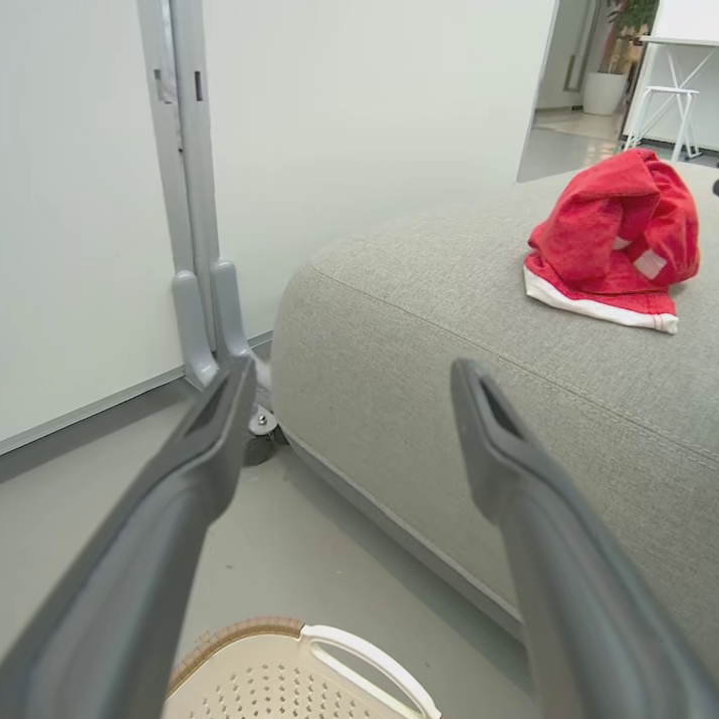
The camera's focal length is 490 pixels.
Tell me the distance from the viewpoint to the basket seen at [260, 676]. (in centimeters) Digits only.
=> 40.0
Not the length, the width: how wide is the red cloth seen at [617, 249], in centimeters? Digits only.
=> 13.2
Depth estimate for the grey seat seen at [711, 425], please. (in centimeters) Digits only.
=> 32.9
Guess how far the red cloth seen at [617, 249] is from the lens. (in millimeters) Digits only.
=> 436
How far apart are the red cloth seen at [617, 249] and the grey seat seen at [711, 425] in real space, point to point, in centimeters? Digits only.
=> 17.6
